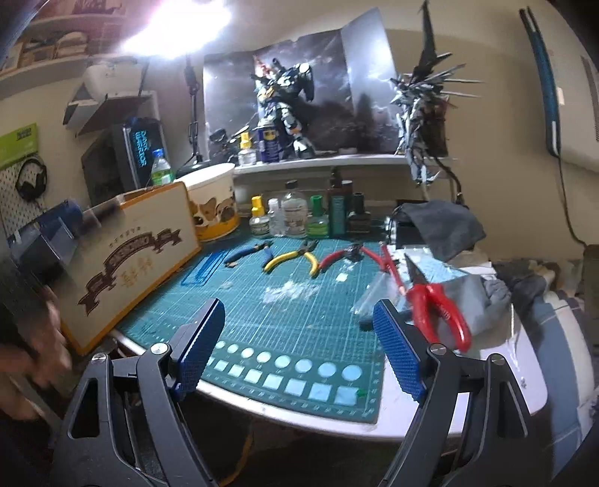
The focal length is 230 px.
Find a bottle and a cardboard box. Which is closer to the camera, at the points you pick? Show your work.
Bottle: pixel (294, 205), depth ~ 44.2 cm
Cardboard box: pixel (127, 257), depth ~ 28.6 cm
Comparison: 28.6 < 44.2
Answer: cardboard box
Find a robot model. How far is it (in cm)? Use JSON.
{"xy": [279, 85], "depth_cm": 43.2}
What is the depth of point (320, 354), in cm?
20.3
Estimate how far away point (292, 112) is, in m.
0.501
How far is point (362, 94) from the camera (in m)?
0.486
